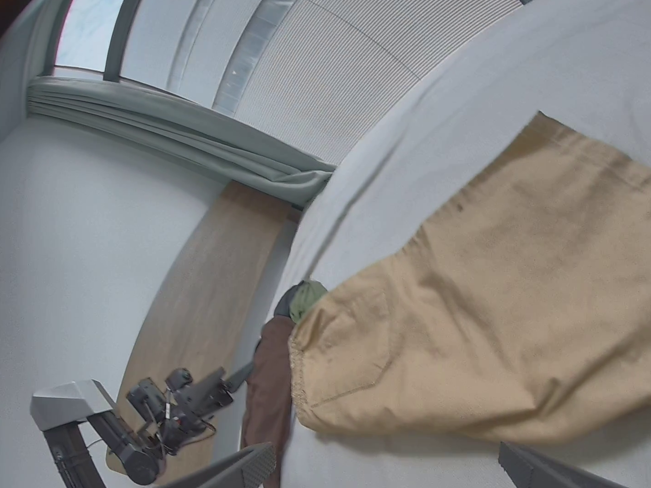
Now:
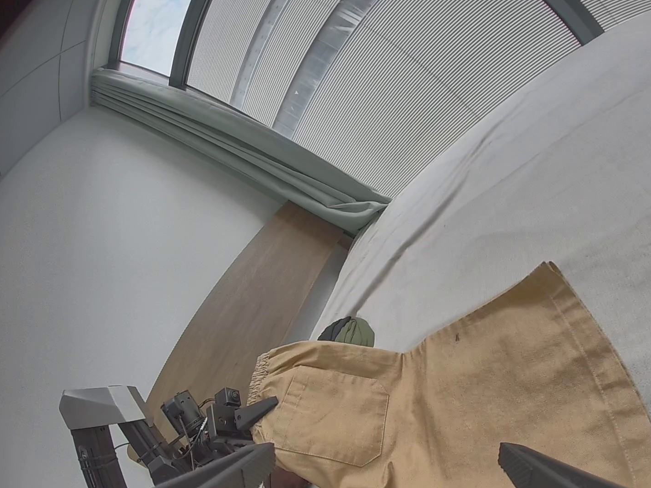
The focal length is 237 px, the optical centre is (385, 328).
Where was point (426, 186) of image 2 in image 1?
[370, 147]
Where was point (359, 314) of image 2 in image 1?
[312, 277]
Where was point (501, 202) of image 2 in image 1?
[438, 145]
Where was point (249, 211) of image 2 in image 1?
[193, 196]
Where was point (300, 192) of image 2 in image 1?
[243, 169]
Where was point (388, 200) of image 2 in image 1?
[333, 167]
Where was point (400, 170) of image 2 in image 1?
[345, 137]
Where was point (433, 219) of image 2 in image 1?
[376, 173]
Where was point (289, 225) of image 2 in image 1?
[235, 205]
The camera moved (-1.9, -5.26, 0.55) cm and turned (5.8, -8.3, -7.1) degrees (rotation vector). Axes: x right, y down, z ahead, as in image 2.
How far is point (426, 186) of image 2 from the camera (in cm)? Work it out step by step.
In image 1: (370, 147)
Lens distortion: too large to triangulate
Depth by eye ≈ 78.2 cm
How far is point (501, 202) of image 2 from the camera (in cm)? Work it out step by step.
In image 1: (438, 145)
Lens distortion: too large to triangulate
Depth by eye ≈ 34.6 cm
